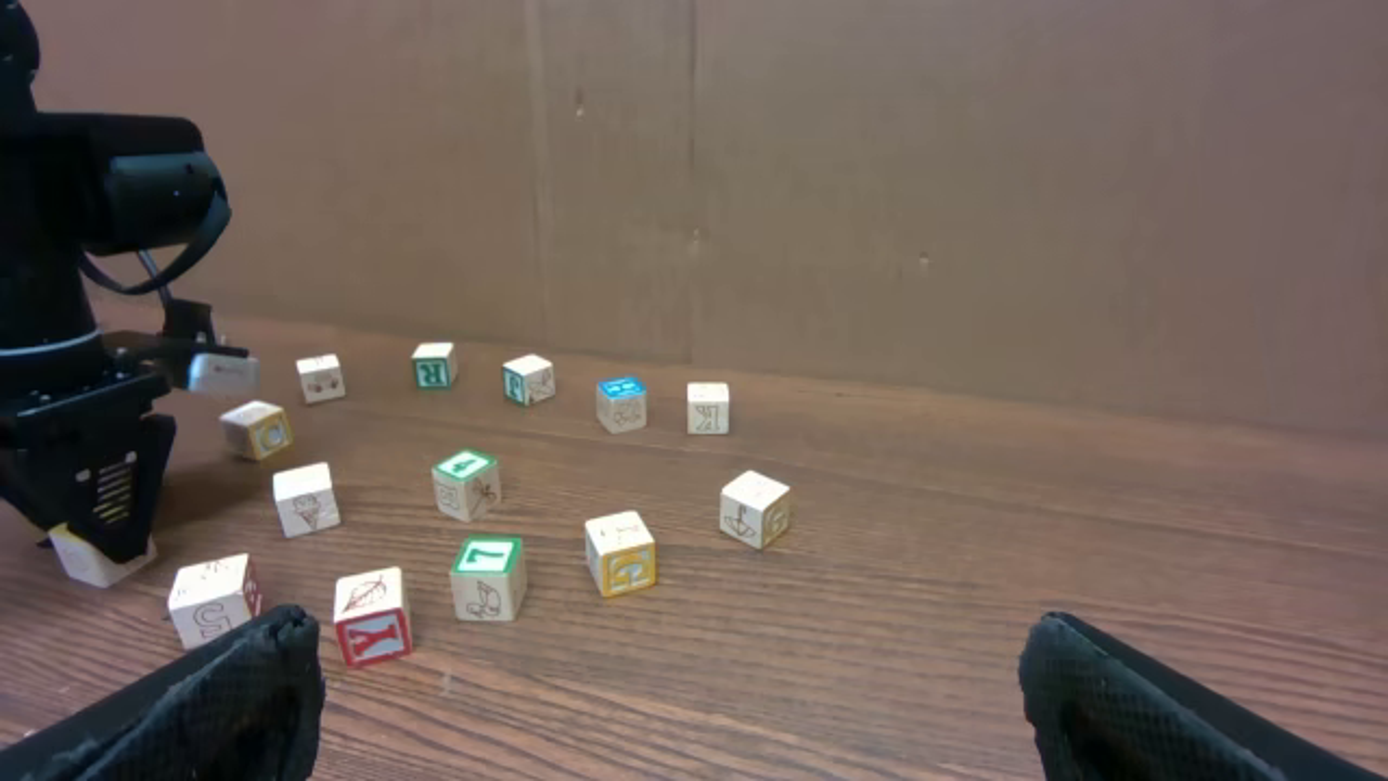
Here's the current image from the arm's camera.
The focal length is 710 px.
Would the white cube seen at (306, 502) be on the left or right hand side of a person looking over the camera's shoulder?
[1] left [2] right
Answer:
[1] left
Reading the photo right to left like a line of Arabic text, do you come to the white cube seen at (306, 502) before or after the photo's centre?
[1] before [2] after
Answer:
[2] after
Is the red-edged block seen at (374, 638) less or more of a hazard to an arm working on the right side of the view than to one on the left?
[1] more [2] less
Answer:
[2] less
